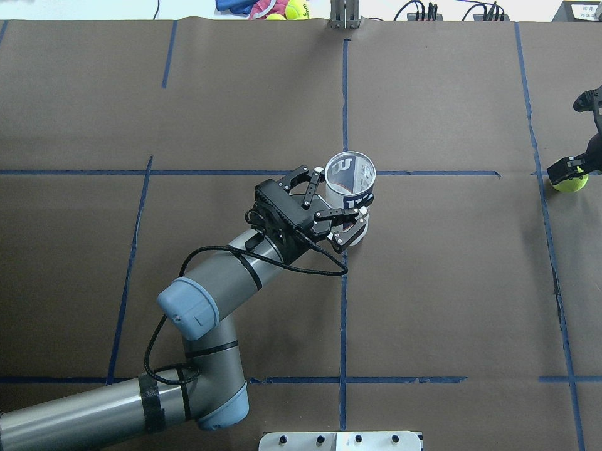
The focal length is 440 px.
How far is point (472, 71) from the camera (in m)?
0.99
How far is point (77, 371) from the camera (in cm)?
75.5
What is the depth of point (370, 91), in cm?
97.1
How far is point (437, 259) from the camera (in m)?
0.83
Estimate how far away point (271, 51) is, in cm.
100.8
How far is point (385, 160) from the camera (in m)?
0.90
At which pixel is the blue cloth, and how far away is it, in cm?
(244, 7), 117.4 cm
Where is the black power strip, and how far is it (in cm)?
(413, 11), 114.8 cm
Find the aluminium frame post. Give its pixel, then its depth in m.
(344, 14), 0.992 m
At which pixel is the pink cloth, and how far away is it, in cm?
(258, 7), 116.8 cm
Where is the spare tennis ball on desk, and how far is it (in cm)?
(295, 9), 111.1 cm
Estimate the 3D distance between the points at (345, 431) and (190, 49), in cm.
86.0
